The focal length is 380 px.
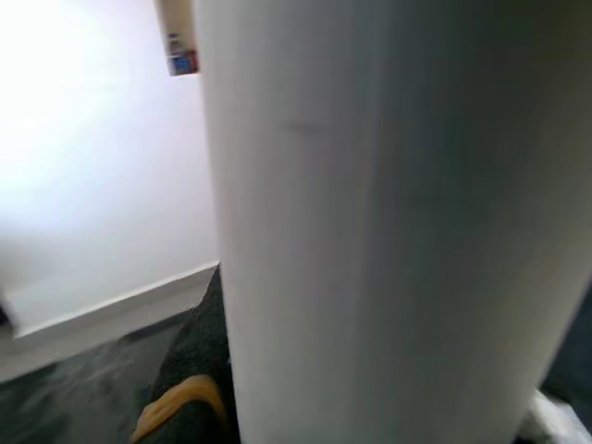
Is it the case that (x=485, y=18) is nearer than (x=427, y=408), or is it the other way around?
(x=485, y=18)

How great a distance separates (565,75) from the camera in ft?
0.110

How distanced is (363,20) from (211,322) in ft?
0.181

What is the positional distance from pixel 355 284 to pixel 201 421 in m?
0.035

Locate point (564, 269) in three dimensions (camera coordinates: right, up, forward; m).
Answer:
(0.031, -0.006, 0.043)

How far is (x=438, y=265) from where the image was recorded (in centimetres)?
4.3

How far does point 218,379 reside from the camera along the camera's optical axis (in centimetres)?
6.4

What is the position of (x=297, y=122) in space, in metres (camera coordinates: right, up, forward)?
(0.000, 0.011, 0.042)

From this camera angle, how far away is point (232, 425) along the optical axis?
6.3 cm

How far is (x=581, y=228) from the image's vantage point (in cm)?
3.9

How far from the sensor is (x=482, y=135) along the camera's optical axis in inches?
1.46

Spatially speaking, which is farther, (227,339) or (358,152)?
(227,339)

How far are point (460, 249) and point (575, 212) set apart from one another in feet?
0.039

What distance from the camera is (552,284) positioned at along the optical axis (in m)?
0.044

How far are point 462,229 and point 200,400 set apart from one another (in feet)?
0.158

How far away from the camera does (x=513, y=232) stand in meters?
0.041

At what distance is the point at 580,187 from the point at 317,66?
0.029 meters

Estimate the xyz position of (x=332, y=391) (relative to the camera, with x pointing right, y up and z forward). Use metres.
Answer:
(0.006, -0.026, 0.056)

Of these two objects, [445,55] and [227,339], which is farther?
[227,339]

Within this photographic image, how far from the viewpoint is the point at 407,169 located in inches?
1.56
